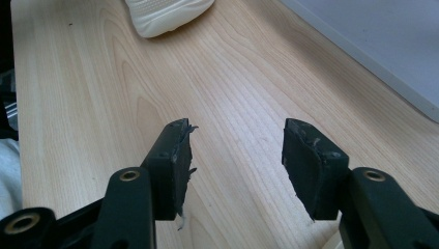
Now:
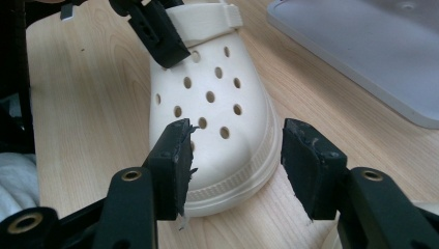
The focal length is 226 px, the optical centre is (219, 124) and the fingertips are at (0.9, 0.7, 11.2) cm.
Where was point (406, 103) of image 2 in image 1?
[425, 96]
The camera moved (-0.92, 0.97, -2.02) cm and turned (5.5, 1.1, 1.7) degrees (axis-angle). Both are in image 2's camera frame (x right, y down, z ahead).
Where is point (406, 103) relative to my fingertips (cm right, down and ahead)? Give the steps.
Same point in image 1: (425, 96)
Lens distortion: small
With the camera's turn undone = (425, 96) rotated by (-5.5, -1.1, -1.7) degrees = (415, 112)
Parallax in x = 415 - 406 = 9 px, too small to triangulate
Depth by eye ≈ 19.7 cm
Right of the camera ≈ 16.5 cm
Down from the camera ≈ -1.9 cm
From the fingertips = (right, down, depth) - fingertips = (16.5, -1.9, 19.7) - (0.9, 0.7, 11.2) = (15.6, -2.6, 8.5) cm
Between the fingers? no
